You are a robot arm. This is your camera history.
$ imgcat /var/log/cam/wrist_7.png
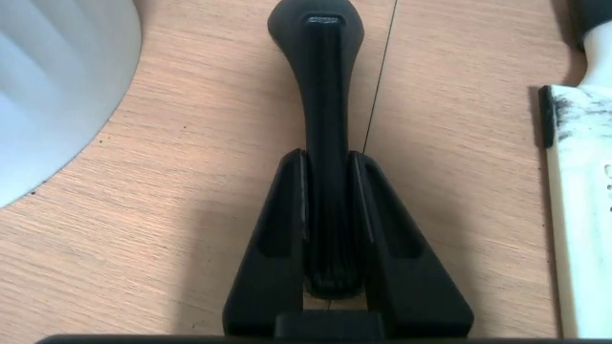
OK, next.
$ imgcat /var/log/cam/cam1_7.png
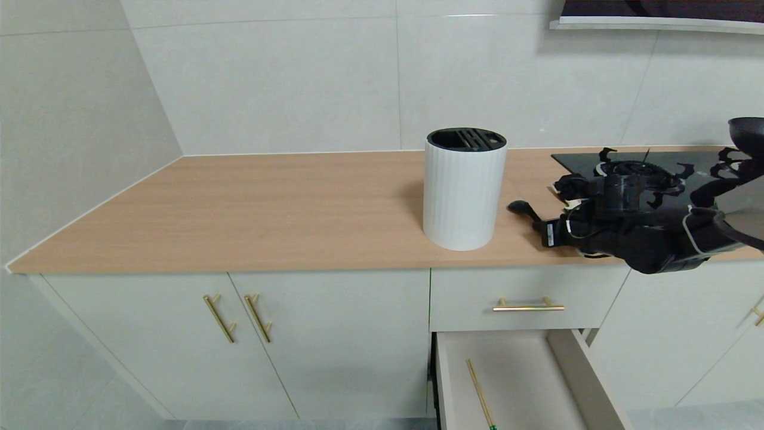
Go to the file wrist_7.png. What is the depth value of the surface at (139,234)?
about 130 mm
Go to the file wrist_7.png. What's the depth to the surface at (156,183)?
about 141 mm
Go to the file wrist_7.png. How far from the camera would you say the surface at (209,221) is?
about 134 mm
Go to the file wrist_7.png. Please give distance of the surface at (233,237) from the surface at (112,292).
about 52 mm
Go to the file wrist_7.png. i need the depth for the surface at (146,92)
about 160 mm
